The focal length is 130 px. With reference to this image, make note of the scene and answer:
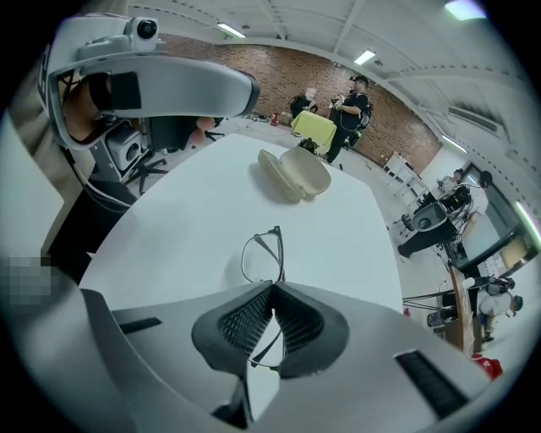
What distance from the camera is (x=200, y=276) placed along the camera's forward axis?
158 millimetres

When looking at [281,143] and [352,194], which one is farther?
[281,143]

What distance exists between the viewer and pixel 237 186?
10.71 inches

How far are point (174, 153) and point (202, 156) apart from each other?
2.014 meters

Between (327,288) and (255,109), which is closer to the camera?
(327,288)

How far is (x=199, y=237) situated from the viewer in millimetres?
189

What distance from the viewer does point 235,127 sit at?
2.684 metres

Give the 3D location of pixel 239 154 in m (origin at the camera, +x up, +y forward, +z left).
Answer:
(0.196, 0.355, 0.100)

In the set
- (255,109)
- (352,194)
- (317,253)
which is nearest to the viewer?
(317,253)

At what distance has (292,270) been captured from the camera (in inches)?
7.64

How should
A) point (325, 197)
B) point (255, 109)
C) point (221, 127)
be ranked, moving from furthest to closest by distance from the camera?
point (255, 109) → point (221, 127) → point (325, 197)

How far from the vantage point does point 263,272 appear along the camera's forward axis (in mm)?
182

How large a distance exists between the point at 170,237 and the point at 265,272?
0.164 meters

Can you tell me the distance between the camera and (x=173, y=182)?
0.783 ft

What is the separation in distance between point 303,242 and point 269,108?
4.980 meters

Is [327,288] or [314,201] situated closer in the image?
[327,288]

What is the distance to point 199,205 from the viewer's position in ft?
0.725

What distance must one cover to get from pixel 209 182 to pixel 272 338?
30.5 centimetres

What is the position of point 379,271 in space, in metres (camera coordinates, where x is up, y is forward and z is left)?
(-0.115, 0.227, -0.239)

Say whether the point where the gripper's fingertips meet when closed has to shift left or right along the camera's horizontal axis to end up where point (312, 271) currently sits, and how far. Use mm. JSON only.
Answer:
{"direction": "right", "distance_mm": 72}

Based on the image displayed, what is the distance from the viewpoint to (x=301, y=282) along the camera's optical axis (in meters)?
0.185

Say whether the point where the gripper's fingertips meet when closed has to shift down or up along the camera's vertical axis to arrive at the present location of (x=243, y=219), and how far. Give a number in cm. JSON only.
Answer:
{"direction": "up", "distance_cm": 5.4}

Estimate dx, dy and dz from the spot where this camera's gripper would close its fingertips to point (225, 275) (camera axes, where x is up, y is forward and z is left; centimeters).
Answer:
(-2.5, 6.1, 6.0)

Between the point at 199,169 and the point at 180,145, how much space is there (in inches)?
8.17

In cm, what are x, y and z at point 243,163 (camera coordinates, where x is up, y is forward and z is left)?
(15.3, 32.8, 8.1)

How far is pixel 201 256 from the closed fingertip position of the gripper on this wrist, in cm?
11.9

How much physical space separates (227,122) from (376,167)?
4832 millimetres
